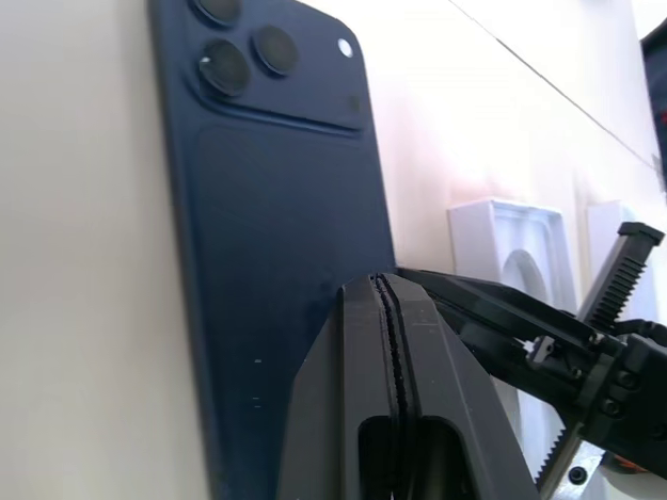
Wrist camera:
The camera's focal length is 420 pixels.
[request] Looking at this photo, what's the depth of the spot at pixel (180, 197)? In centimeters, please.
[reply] Looks like 10.6 centimeters.
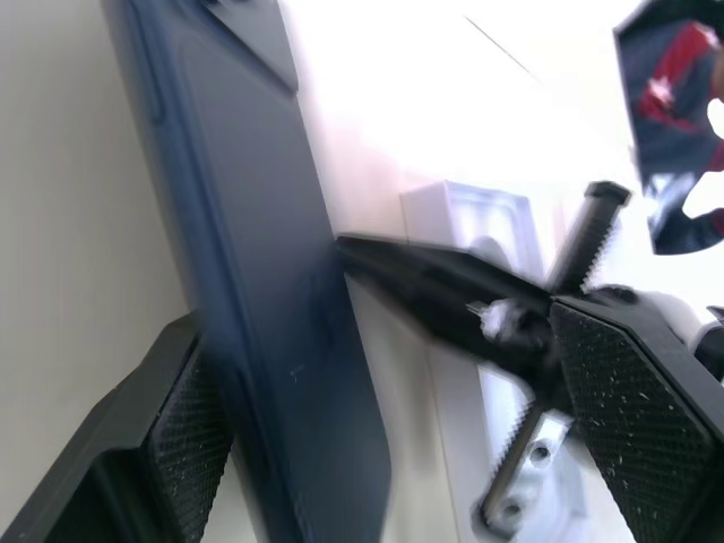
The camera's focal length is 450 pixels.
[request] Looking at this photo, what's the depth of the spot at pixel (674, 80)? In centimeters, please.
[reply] Looks like 86.4 centimeters.
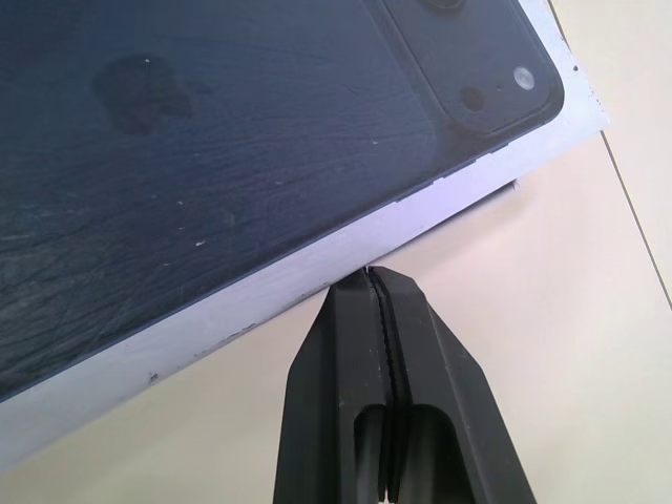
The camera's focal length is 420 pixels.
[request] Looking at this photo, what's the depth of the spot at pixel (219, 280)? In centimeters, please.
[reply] Looks like 8.3 centimeters.
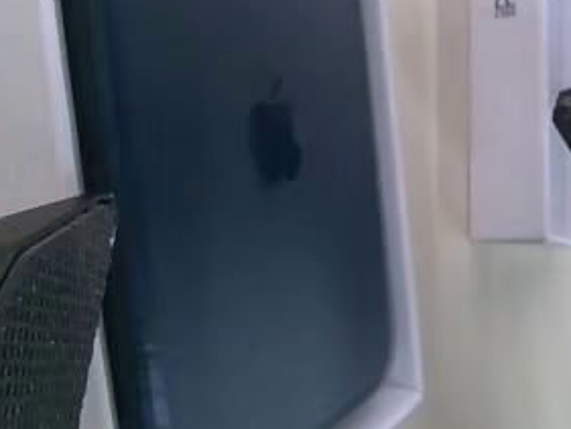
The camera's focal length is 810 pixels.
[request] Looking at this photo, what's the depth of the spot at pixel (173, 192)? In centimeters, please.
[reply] Looks like 11.7 centimeters.
